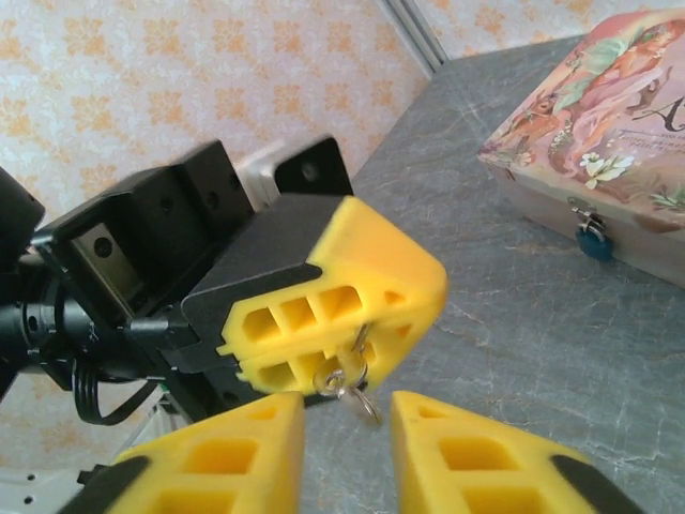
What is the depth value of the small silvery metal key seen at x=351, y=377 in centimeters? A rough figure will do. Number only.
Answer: 12
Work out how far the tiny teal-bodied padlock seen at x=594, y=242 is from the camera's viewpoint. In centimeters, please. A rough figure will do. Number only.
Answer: 31
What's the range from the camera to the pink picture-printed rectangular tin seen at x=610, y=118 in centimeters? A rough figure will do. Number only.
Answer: 31
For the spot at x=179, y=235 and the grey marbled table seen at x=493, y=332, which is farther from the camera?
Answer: grey marbled table seen at x=493, y=332
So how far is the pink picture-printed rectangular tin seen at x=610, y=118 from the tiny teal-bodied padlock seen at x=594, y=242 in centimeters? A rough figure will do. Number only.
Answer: 9
